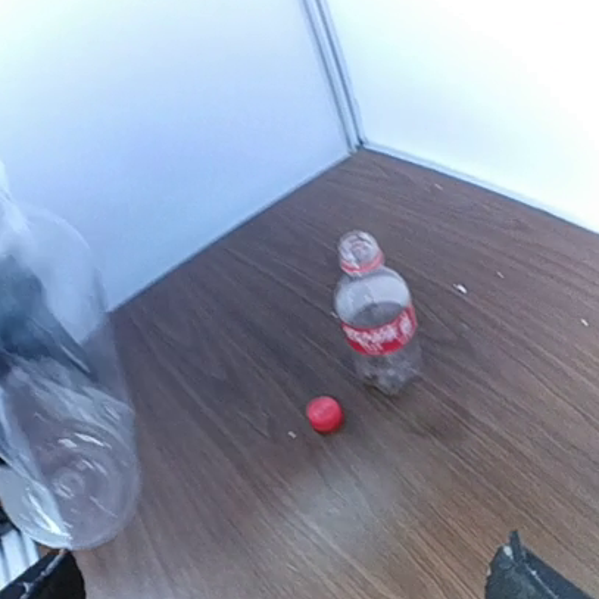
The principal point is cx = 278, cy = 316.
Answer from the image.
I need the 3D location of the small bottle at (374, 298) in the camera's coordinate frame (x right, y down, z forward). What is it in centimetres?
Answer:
(7.3, -1.4, 37.6)
